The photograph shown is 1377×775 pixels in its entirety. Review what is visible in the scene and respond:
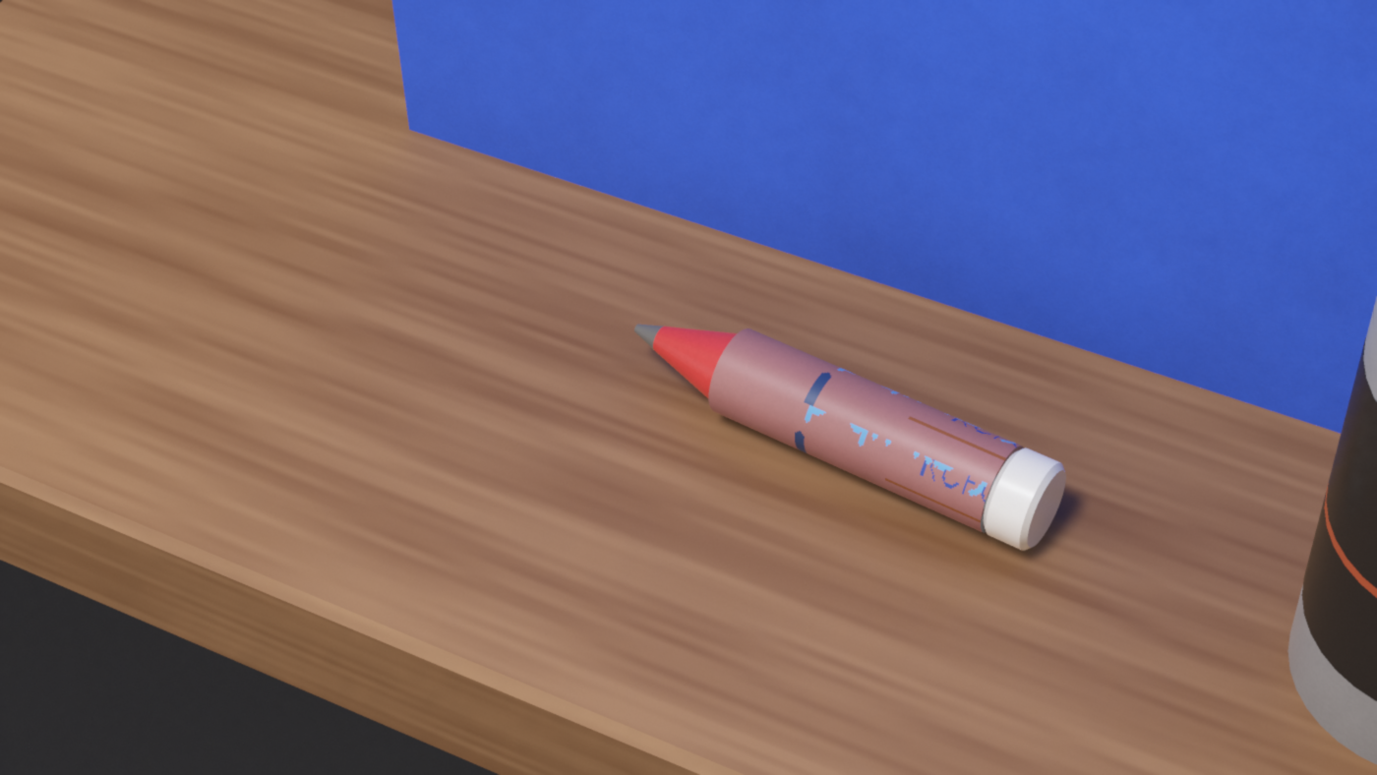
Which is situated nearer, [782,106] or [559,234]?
[782,106]

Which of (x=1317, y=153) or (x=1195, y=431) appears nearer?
(x=1317, y=153)

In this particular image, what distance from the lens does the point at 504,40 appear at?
478 mm

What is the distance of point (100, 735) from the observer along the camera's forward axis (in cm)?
144.4

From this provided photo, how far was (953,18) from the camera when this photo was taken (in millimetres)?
421

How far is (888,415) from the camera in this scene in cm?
42.7

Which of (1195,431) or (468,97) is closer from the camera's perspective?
(1195,431)

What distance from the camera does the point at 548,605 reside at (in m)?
0.42

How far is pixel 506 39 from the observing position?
1.565ft

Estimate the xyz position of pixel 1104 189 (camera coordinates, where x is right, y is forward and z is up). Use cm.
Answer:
(7.4, 43.1, 3.5)

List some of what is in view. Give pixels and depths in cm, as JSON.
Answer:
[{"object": "marker", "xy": [868, 430], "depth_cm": 42.7}]

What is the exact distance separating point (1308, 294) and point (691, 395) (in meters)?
0.11

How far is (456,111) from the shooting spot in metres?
0.50

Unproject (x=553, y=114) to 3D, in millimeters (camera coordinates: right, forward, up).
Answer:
(-27, 485, 54)

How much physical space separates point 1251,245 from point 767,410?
0.09 metres

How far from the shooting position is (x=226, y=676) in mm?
1472

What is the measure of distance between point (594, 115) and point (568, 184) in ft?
0.07

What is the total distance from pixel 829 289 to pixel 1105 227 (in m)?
0.06
